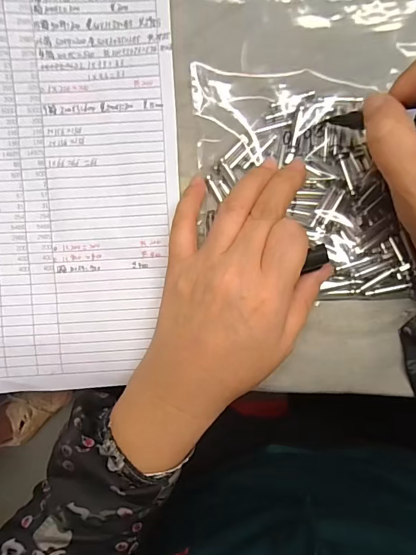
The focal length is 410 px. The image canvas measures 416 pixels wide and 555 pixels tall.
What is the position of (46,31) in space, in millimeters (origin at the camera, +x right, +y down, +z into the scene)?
(-91, -137, 264)

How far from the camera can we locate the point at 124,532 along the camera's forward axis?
0.21 metres

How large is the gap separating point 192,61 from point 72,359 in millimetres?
188

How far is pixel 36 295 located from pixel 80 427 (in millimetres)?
84

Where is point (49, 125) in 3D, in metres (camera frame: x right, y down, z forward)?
(-0.092, -0.086, 0.262)

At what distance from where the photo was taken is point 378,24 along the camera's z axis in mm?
262

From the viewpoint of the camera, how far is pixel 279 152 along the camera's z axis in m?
0.26

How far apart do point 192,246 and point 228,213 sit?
27 mm

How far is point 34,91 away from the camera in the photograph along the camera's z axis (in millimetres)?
264

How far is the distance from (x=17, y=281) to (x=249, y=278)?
0.14m

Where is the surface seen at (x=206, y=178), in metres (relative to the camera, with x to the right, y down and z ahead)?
(0.000, -0.056, 0.253)

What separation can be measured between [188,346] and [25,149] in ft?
0.51

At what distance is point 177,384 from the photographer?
0.689ft

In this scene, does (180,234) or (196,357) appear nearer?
(196,357)

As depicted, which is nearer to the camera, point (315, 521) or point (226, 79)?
point (315, 521)

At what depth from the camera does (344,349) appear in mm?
246

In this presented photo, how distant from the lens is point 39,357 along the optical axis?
249 millimetres

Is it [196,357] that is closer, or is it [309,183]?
[196,357]

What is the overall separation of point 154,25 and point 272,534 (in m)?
0.30

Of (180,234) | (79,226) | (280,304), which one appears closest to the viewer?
(280,304)

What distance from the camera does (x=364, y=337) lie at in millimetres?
246

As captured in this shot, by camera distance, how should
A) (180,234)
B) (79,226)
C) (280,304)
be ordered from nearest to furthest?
(280,304) < (180,234) < (79,226)

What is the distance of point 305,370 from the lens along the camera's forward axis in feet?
0.81
